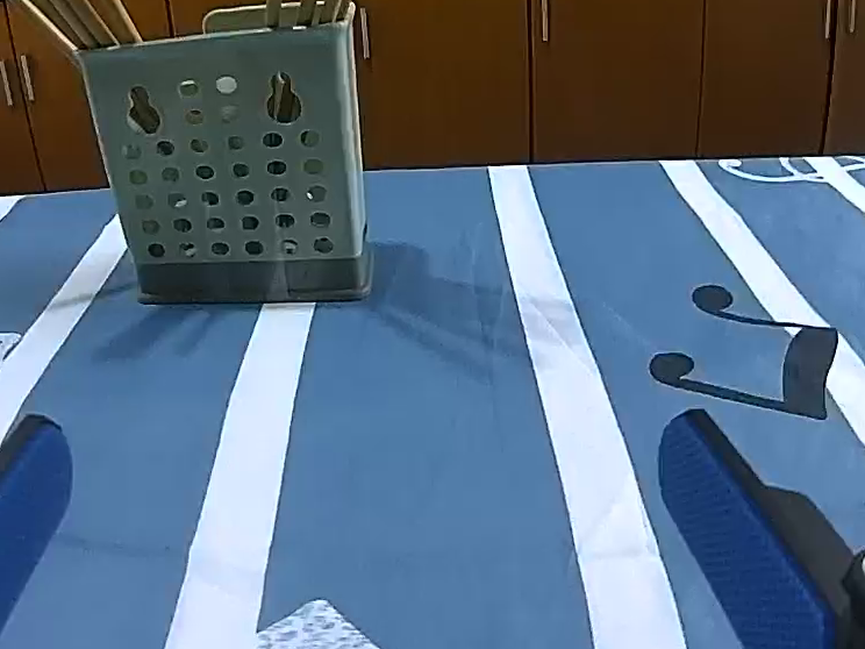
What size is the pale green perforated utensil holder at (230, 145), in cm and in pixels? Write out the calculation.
Real size ≈ 15.5 cm
Edges: (214, 11), (233, 301)
Apparent size = √((233 − 214)² + (301 − 11)²) = 291 px
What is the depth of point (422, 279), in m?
0.382
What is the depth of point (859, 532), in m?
0.193
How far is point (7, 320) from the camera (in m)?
0.371
